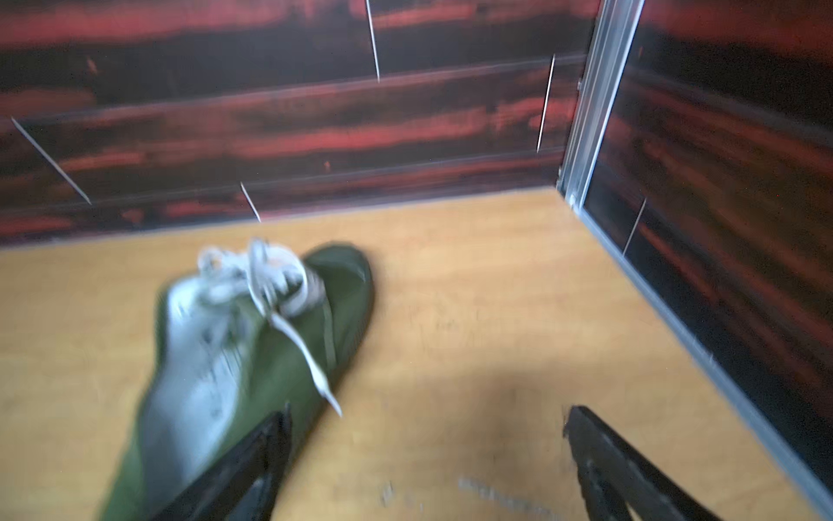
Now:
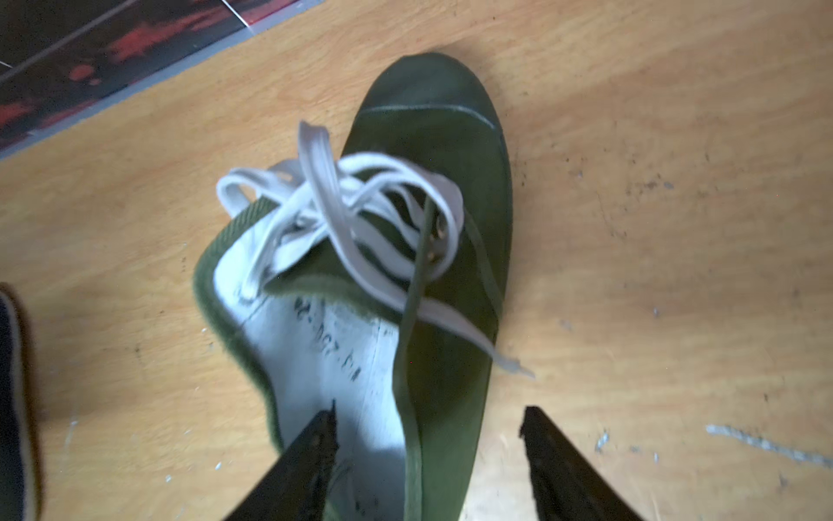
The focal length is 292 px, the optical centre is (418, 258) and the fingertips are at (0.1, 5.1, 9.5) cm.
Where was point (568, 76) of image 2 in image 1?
[420, 270]
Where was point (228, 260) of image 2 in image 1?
[185, 285]
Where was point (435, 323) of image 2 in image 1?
[282, 331]
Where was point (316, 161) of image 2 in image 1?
[258, 249]
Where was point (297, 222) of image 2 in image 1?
[236, 276]
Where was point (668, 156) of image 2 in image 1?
[459, 313]
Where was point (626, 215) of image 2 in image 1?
[433, 339]
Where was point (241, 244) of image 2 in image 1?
[197, 279]
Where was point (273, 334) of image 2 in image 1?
[183, 339]
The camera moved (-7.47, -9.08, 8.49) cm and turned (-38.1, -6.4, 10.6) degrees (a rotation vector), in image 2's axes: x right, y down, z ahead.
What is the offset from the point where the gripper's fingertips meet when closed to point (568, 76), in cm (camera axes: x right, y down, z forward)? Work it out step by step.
Match in image 1: (420, 270)
Lens distortion: small
With the camera's turn undone = (420, 270) rotated by (38.1, 6.4, -10.6) degrees = (439, 44)
Parallax in x = 439 − 568 = -129 px
Pixels from centre = 439 − 418 = 21 px
Depth = (focal length × move right − pixels from centre × move ahead) / parallax = (292 × (-7.47) − 21 × 8.49) / (-129) = (-2181.24 − 178.29) / (-129) = -2359.53 / (-129) = 18.3 cm
Right of the camera ≈ 9.4 cm
Down from the camera ≈ -10.7 cm
Offset = (right, down, depth) − fingertips = (9.4, -10.7, 18.3) − (0.1, 5.1, 9.5) = (9.3, -15.8, 8.8) cm
Would the fingertips close on that exact spot? no
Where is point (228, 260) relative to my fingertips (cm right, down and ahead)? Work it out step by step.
Match in image 1: (185, 285)
Lens distortion: small
With the camera's turn undone = (185, 285) rotated by (38.1, 6.4, -10.6) degrees = (201, 124)
Parallax in y = 124 − 260 = -136 px
Pixels from centre = 124 − 258 = -134 px
Depth = (focal length × move down − pixels from centre × move ahead) / parallax = (292 × (-9.08) − (-134) × 8.49) / (-136) = (-2651.36 − (-1137.66)) / (-136) = -1513.7 / (-136) = 11.1 cm
Right of the camera = (x − centre x) × depth / focal length = (228 − 418) × 11.1 / 292 = -7.2 cm
Down from the camera = (y − centre y) × depth / focal length = (260 − 258) × 11.1 / 292 = 0.1 cm
Offset = (right, down, depth) − fingertips = (-7.2, 0.1, 11.1) − (0.1, 5.1, 9.5) = (-7.3, -5.0, 1.6) cm
Would the fingertips close on that exact spot? no
